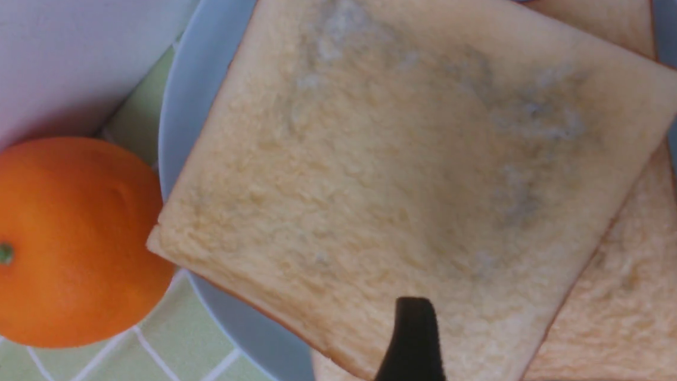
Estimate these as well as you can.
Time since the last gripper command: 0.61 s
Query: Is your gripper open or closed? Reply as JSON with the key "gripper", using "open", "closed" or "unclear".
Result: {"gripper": "unclear"}
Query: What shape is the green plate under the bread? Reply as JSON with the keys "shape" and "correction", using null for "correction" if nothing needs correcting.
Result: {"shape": "round", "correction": "The plate under the bread is blue-grey, not green."}
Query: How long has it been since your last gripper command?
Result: It has been 0.61 s since my last gripper command.
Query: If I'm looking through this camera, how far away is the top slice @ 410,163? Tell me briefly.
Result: Maybe 5.7 in.
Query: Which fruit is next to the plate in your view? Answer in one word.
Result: Orange
